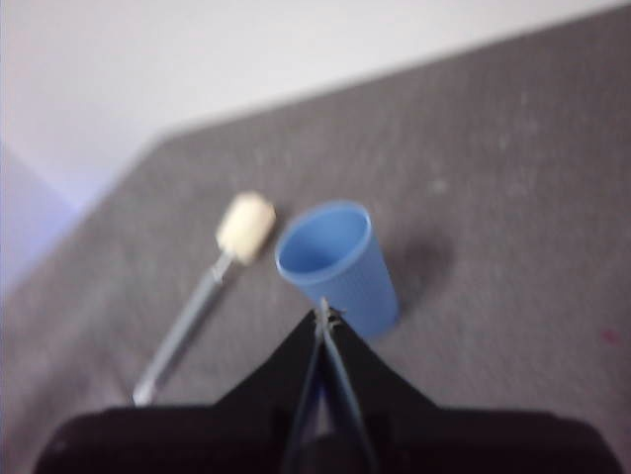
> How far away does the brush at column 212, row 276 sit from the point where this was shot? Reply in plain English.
The brush at column 212, row 276 lies at roughly 56.5 centimeters from the camera.
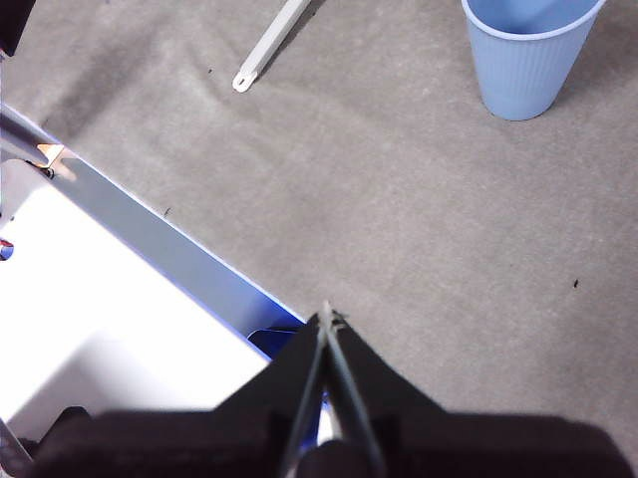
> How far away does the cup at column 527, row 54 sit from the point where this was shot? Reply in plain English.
The cup at column 527, row 54 lies at roughly 27.0 centimeters from the camera.
